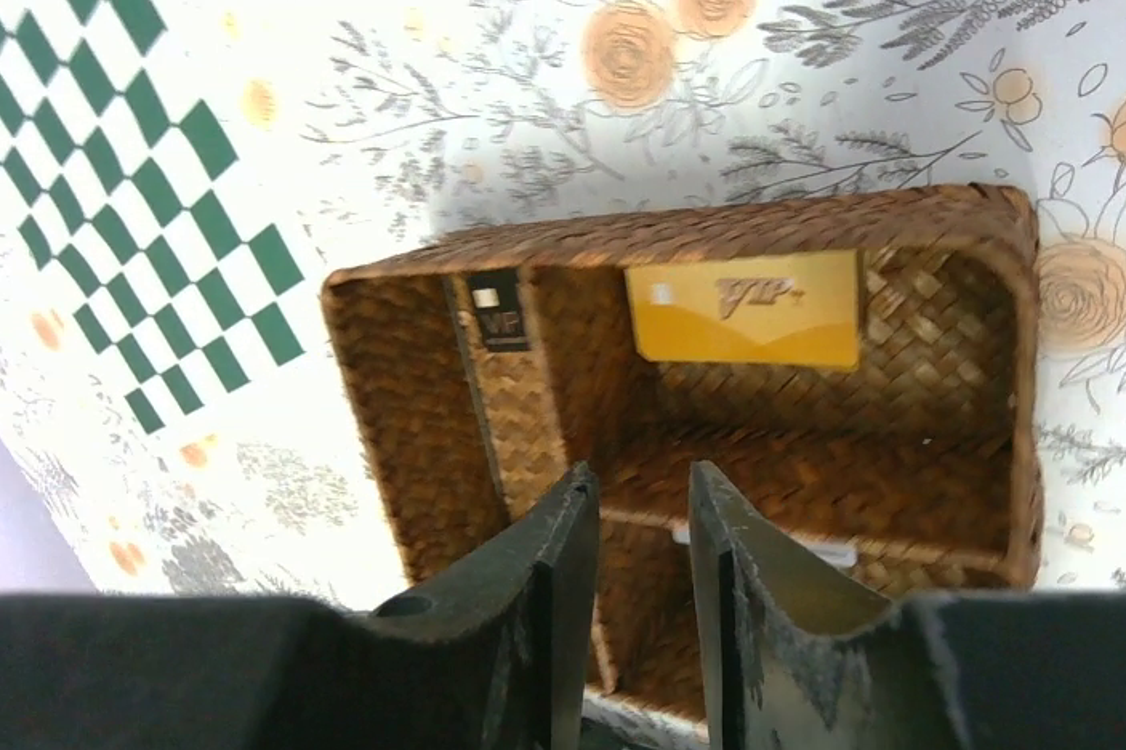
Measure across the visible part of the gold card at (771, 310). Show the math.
Actual size ≈ 8.7 cm
Opposite edges: (631, 310), (857, 310)
Size in pixels = 857 - 631 = 226 px
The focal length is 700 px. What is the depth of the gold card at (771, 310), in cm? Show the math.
Depth = focal length × actual size / size in pixels = 700 × 8.7 / 226 = 26.9 cm
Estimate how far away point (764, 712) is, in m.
0.064
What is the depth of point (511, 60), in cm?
28.8
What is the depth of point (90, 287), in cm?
51.9
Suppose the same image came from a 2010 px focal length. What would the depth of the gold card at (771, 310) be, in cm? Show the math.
Depth = focal length × actual size / size in pixels = 2010 × 8.7 / 226 = 77.4 cm
